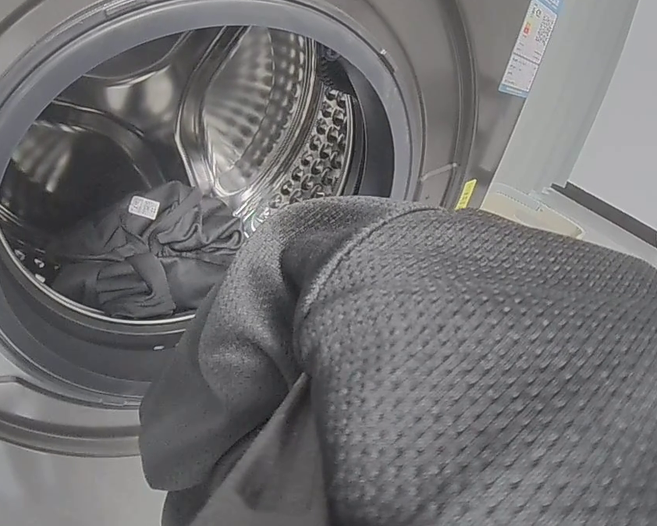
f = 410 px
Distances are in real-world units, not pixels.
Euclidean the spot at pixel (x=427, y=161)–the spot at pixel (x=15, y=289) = 12.9 inches
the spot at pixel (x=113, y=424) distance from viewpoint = 12.6 inches
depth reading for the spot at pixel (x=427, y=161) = 13.3 inches
